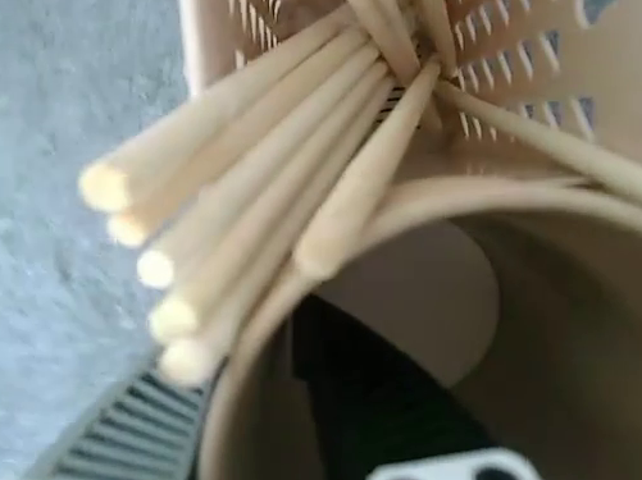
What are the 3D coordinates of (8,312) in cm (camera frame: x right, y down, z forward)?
(-16.6, 3.9, 30.9)

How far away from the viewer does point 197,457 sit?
87 millimetres

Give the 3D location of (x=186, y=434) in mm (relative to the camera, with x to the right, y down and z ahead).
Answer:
(-20, 29, 88)

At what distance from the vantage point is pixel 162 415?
9.2 cm

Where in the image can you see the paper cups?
[578,334]

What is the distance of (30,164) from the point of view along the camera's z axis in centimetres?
28.5

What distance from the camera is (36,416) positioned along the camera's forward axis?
1.069 ft

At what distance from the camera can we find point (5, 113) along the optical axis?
0.914 feet

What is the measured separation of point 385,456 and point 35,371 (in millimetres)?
290

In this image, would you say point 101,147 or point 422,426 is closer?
point 422,426

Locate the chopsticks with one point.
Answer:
[272,193]

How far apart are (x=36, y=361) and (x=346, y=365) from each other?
26.5cm

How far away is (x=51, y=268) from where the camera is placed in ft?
0.98

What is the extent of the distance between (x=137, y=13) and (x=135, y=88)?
3.4cm

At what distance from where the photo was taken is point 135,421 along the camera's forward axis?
0.09 metres

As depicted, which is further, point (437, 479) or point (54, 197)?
point (54, 197)

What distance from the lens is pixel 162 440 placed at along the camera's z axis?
0.286ft

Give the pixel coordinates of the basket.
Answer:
(591,64)

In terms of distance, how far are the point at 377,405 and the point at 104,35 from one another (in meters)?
0.23

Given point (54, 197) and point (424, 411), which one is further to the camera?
point (54, 197)
